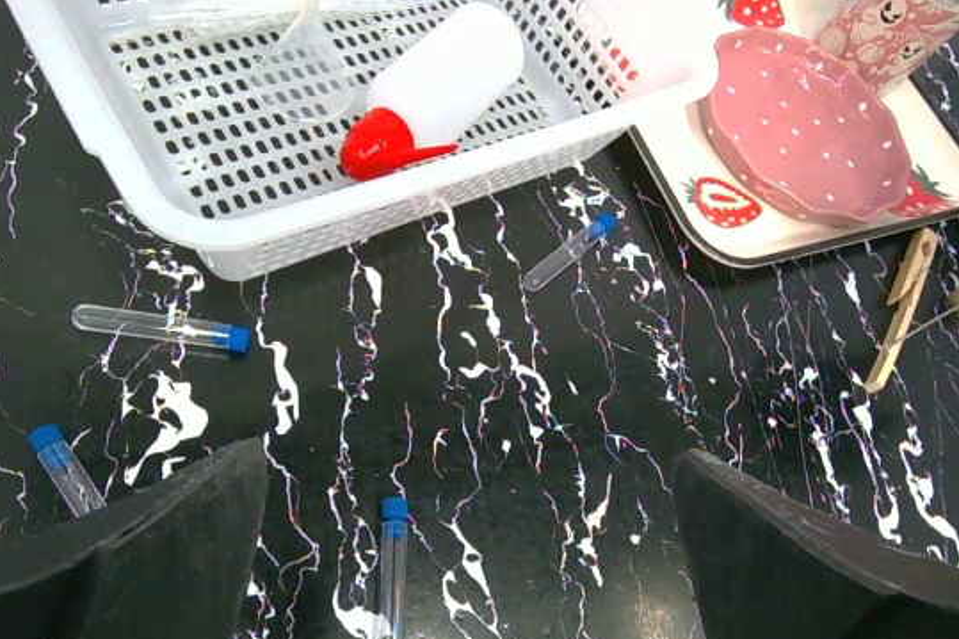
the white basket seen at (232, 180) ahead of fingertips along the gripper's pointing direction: 264 millimetres
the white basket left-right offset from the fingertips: left: 145 millimetres
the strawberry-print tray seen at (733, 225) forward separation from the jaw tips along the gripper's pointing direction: 333 millimetres
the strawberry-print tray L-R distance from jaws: right: 186 millimetres
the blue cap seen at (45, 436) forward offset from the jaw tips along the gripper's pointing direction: 99 millimetres
